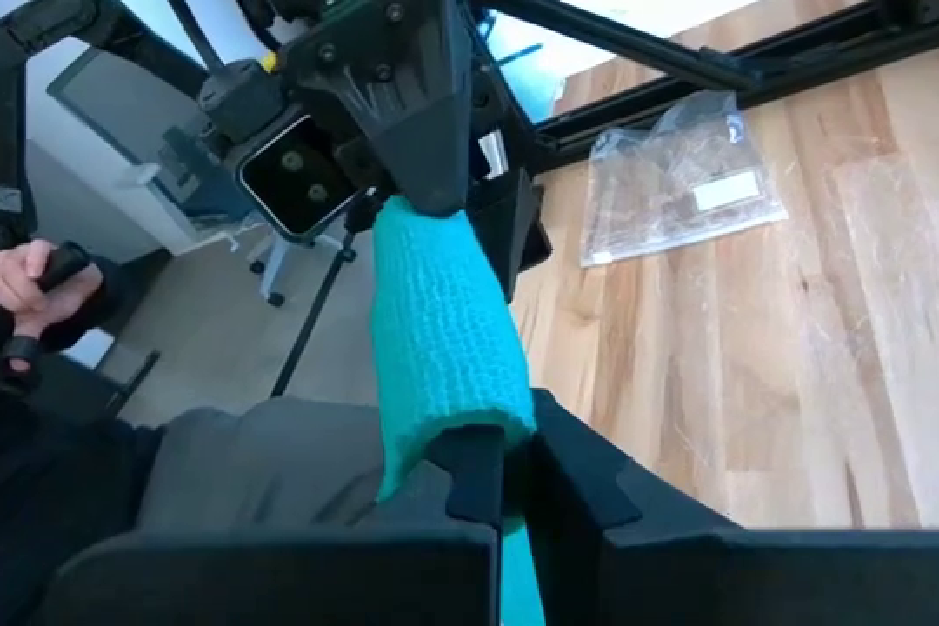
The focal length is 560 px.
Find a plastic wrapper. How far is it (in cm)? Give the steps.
Location: (682, 185)
Edges: (590, 196), (756, 152)
Apparent size = √((756 - 590)² + (196 - 152)²) = 172 px
Real size ≈ 14.6 cm
Distance from the camera = focal length · real size / apparent size = 560 · 14.6 / 172 = 47.5 cm
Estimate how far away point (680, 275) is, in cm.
44.1
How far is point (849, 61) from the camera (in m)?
0.463
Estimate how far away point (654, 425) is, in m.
0.377
